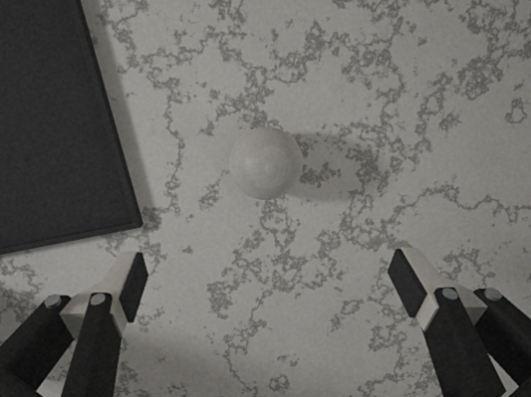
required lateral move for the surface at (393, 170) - Right
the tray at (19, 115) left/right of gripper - Left
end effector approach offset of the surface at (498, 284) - 4 inches
